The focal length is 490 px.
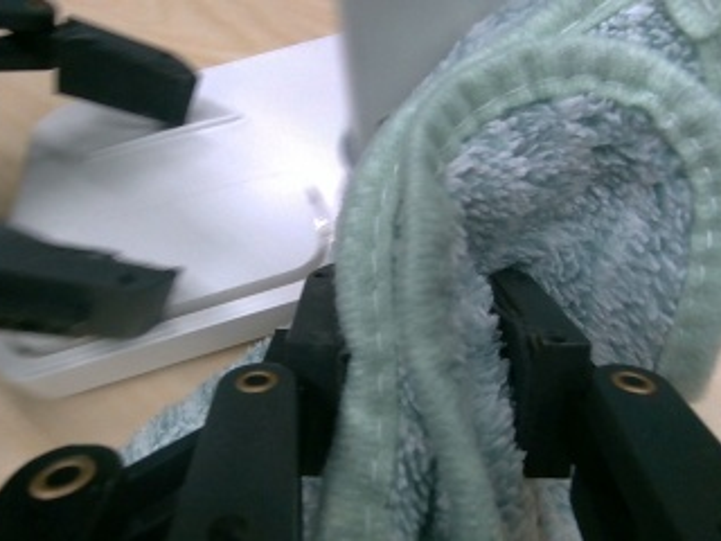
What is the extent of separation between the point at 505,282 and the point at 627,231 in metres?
0.022

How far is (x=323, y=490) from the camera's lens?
0.072m

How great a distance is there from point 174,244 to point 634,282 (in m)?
0.122

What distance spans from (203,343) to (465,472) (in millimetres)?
86

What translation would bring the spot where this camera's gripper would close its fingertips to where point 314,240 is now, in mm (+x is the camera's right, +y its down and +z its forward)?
(-25, -15, 30)

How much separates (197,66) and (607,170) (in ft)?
0.640

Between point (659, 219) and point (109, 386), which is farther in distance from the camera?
point (109, 386)

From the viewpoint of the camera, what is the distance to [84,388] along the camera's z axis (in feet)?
0.453

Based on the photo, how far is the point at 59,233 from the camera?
15.7cm

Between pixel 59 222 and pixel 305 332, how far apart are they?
0.407ft

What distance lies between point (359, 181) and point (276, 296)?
2.50 inches

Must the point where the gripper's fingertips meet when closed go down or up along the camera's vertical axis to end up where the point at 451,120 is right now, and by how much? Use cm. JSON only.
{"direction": "up", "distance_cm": 3.1}

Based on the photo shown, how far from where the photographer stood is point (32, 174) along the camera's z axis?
0.569 ft

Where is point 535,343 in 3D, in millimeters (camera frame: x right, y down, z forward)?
(25, 10, 70)

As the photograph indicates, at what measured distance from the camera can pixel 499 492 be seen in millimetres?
74

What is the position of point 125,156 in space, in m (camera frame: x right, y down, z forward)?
(-0.083, -0.040, 0.173)

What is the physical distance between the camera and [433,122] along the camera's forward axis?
0.257 feet

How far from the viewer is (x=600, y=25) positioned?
0.078m

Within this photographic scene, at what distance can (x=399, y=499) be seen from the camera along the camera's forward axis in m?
0.070

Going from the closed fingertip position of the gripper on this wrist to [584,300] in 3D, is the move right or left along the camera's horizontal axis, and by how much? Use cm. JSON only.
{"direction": "right", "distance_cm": 3.0}

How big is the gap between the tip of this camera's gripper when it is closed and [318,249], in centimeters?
3.8

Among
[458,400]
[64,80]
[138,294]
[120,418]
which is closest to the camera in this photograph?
[458,400]

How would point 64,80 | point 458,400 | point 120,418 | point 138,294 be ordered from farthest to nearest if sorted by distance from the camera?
point 64,80 > point 120,418 > point 138,294 > point 458,400

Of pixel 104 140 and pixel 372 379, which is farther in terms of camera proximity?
pixel 104 140

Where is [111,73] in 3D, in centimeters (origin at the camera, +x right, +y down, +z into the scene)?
(-8.1, -6.4, 16.0)

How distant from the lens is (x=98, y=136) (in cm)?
18.1
